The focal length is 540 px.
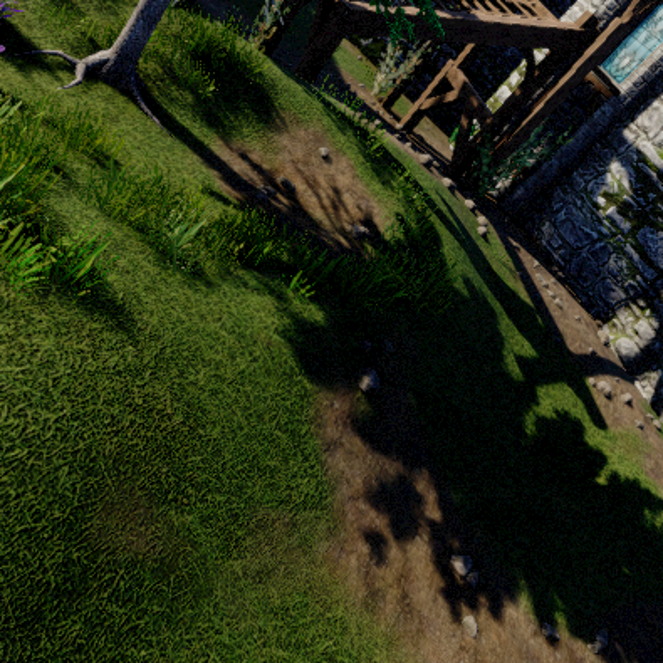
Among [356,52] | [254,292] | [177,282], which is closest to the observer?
[177,282]

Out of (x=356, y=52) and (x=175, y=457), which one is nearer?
(x=175, y=457)

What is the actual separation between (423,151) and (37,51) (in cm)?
1181

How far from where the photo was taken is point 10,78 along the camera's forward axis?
648cm

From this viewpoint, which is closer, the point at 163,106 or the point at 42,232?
the point at 42,232

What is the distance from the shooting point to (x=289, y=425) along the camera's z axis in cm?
547

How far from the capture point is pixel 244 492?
4.85m

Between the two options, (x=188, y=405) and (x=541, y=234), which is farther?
(x=541, y=234)

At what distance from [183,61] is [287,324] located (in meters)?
4.86

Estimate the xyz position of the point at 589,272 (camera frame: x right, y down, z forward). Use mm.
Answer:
(7591, -1728, 14802)

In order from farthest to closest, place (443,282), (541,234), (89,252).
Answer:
(541,234) → (443,282) → (89,252)

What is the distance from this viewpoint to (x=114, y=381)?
14.3 feet

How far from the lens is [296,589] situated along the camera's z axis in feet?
16.0

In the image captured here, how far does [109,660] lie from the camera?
3.72 metres

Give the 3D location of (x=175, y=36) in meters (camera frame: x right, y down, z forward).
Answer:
(-2.29, -4.47, 8.39)

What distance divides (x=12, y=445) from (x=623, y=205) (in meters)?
14.8

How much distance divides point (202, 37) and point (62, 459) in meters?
6.92

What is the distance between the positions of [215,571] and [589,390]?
907cm

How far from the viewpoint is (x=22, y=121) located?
5.68m

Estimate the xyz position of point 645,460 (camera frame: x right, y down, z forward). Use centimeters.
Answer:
(638, 262, 1019)

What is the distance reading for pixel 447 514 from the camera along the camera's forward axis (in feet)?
21.9

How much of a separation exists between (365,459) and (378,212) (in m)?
4.71

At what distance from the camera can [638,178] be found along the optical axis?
13.4 m
